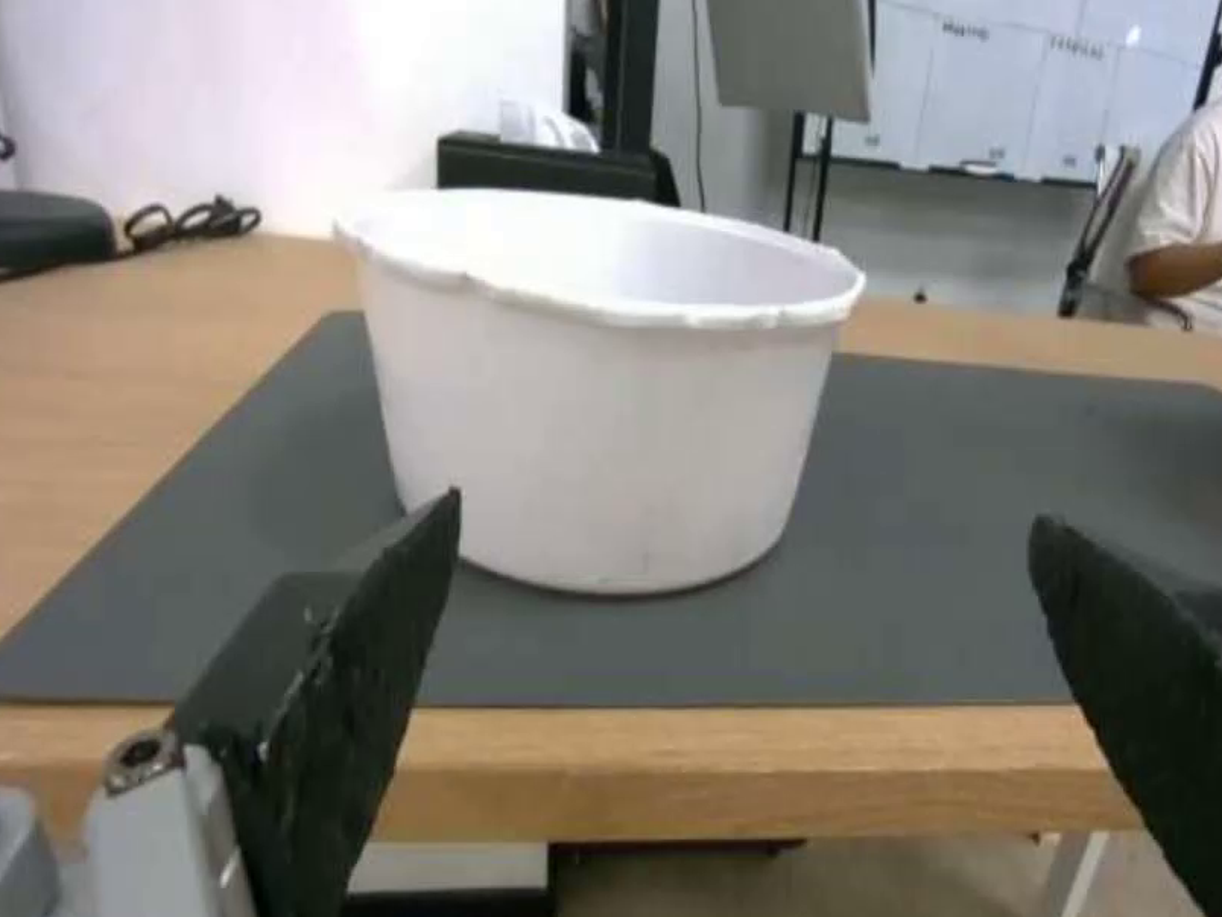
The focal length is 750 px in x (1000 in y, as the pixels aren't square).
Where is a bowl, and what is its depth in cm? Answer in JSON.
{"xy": [604, 399], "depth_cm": 26.8}
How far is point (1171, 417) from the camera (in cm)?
62.2
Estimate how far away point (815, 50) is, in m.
1.776
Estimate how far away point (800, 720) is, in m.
0.275
